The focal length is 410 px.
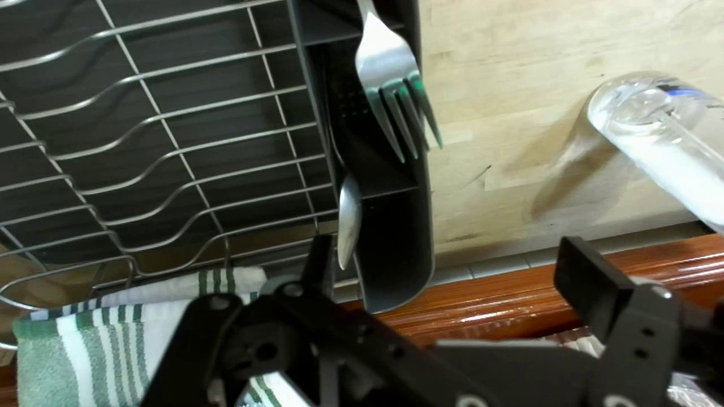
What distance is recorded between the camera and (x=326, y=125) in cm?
21.8

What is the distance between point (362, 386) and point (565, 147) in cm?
42.2

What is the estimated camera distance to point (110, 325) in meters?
0.319

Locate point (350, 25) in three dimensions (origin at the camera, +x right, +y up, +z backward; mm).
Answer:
(-7, 84, -193)

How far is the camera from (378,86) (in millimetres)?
191

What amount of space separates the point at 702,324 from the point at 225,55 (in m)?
0.291

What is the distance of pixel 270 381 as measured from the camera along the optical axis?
1.058ft

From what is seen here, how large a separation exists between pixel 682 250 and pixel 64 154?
514 millimetres

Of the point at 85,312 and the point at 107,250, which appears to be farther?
the point at 107,250

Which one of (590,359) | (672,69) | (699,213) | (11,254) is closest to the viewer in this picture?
(590,359)

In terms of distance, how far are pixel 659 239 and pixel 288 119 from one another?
508 mm

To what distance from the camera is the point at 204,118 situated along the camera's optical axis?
0.314m

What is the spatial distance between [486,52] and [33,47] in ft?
1.091

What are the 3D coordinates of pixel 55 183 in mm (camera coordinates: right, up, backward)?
(-243, 17, -326)

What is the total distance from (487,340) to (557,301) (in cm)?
6.7

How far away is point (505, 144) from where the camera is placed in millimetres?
423

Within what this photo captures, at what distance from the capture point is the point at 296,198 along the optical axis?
37.4 centimetres

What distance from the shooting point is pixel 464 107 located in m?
0.389

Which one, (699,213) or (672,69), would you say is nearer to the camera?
(699,213)

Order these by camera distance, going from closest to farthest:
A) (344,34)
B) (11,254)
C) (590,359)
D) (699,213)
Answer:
(590,359) → (344,34) → (699,213) → (11,254)

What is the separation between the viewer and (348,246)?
0.860 ft

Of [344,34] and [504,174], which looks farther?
[504,174]

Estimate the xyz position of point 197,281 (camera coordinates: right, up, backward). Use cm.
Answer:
(-13.7, -6.2, -33.9)
